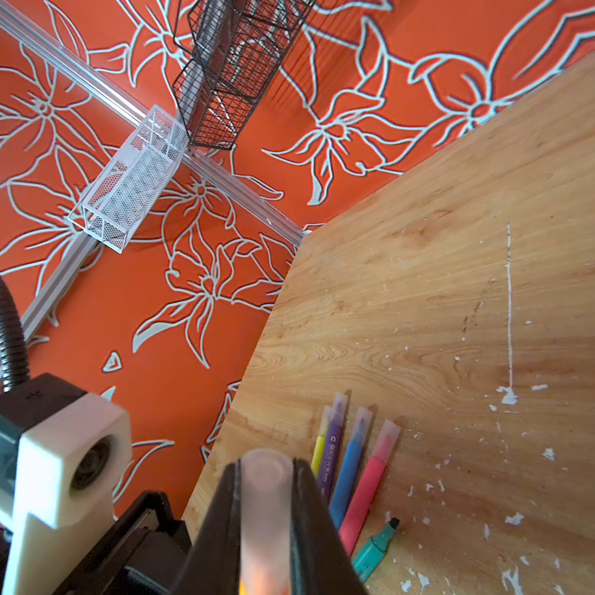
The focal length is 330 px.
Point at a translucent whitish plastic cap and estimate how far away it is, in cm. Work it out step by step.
Pixel: (388, 435)
Opposite edges: (378, 458), (393, 423)
Apparent size = √((393 − 378)² + (458 − 423)²) = 38 px
Physical size ≈ 3.4 cm
Depth = focal length × physical size / apparent size = 330 × 3.4 / 38 = 29.5 cm
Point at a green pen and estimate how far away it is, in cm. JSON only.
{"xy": [369, 559], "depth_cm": 26.8}
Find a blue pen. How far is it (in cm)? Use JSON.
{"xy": [362, 422], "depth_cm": 35.5}
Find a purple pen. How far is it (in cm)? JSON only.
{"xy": [332, 445], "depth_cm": 37.6}
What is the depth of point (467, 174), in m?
0.428
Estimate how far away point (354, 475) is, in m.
0.332
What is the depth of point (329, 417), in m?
0.401
